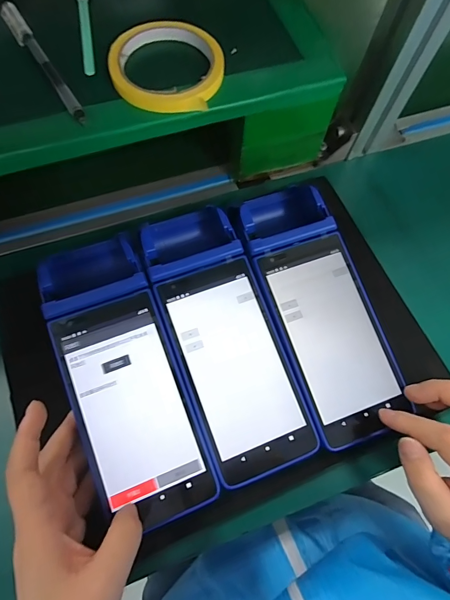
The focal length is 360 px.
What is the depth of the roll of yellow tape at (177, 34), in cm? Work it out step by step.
Opposite edges: (107, 65), (225, 65)
Actual size ≈ 9.4 cm
Size in the image = 225 - 107 = 118 px
Depth = focal length * actual size / size in the image = 360 * 9.4 / 118 = 28.7 cm
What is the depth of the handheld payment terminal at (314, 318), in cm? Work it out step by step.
Opposite edges: (272, 193), (374, 435)
Actual size ≈ 22.8 cm
Size in the image = sqrt((374 - 272)^2 + (435 - 193)^2) = 263 px
Depth = focal length * actual size / size in the image = 360 * 22.8 / 263 = 31.2 cm
